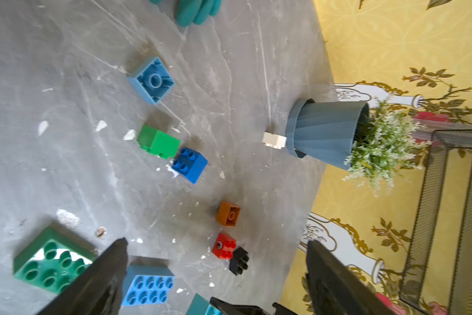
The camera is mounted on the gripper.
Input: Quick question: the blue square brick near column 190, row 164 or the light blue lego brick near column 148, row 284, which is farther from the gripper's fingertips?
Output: the light blue lego brick
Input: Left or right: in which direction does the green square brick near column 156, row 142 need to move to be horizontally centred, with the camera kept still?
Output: right
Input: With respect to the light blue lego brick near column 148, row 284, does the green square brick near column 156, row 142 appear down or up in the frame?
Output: up
